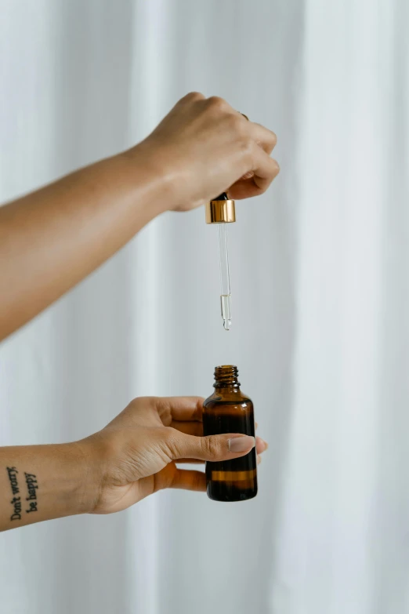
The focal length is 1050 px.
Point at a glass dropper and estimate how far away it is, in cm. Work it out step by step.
Pixel: (222, 219)
Endpoints: (220, 195), (226, 328)
Apparent size = sqrt((226 - 220)**2 + (328 - 195)**2) = 133 px
True size ~ 8.8 cm
Distance from the camera = focal length * true size / apparent size = 1050 * 8.8 / 133 = 69.5 cm
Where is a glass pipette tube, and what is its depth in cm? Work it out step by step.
Pixel: (224, 276)
Endpoints: (222, 222), (227, 329)
Apparent size = sqrt((227 - 222)**2 + (329 - 222)**2) = 107 px
True size ~ 7.7 cm
Distance from the camera = focal length * true size / apparent size = 1050 * 7.7 / 107 = 75.6 cm
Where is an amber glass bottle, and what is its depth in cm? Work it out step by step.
Pixel: (229, 421)
Endpoints: (225, 366), (234, 499)
Apparent size = sqrt((234 - 225)**2 + (499 - 366)**2) = 133 px
True size ~ 9.3 cm
Distance from the camera = focal length * true size / apparent size = 1050 * 9.3 / 133 = 73.4 cm
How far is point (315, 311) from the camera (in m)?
0.94
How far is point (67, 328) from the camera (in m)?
0.92
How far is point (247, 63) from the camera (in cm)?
92.4
